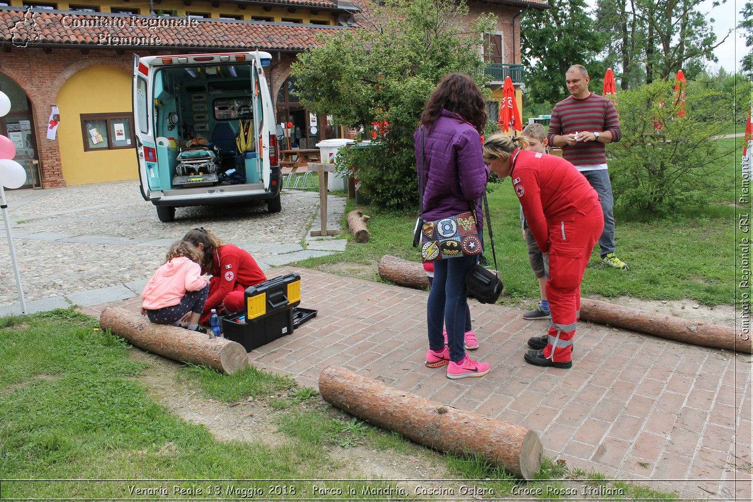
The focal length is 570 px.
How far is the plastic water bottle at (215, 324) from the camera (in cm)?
448.4
